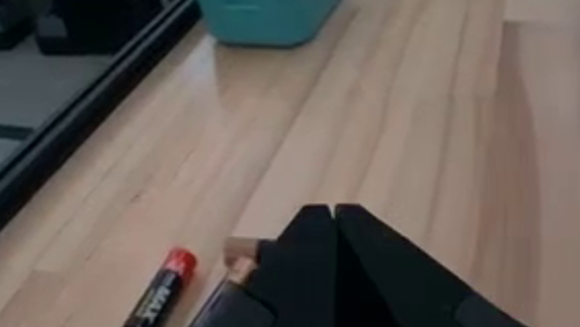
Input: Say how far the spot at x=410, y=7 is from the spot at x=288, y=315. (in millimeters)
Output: 491 millimeters or so.
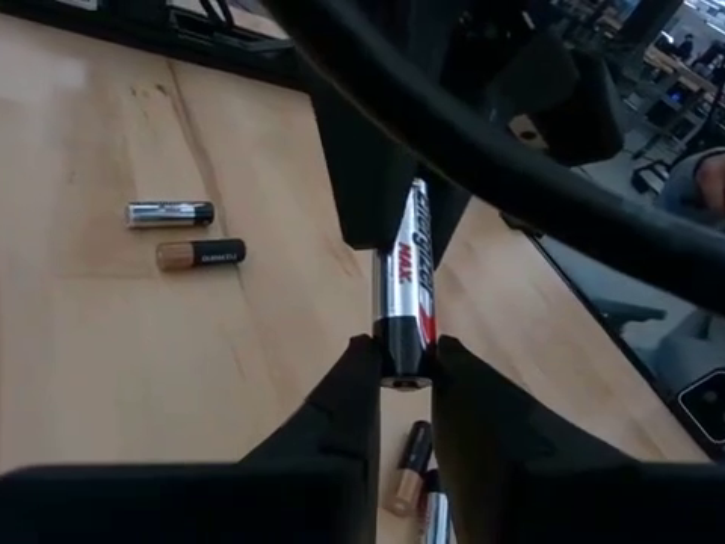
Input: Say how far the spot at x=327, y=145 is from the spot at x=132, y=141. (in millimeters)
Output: 259 millimeters or so.
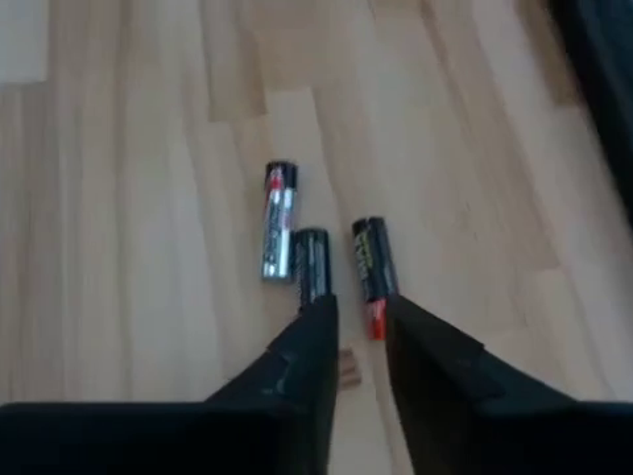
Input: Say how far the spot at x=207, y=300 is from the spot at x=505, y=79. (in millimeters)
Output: 176 millimeters or so.
